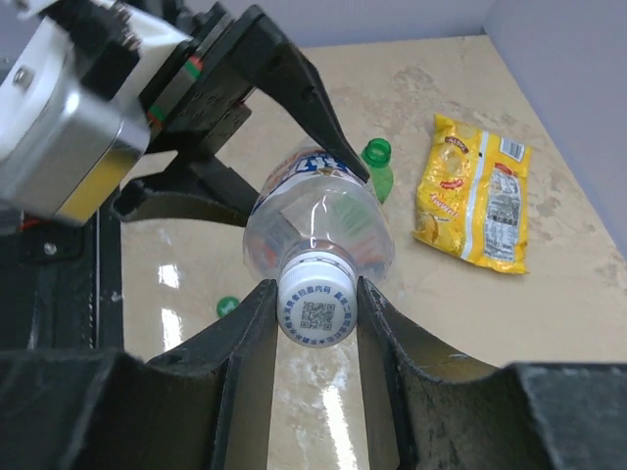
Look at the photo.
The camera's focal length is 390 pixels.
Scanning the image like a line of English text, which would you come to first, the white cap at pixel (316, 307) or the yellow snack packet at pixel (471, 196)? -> the white cap
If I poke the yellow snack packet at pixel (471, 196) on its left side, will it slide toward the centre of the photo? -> no
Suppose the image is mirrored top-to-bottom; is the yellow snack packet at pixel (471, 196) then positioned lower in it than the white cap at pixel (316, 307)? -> yes
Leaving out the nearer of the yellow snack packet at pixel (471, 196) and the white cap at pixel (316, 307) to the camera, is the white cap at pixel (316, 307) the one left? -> no
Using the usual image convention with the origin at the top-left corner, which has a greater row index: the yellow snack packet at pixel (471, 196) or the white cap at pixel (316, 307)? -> the white cap
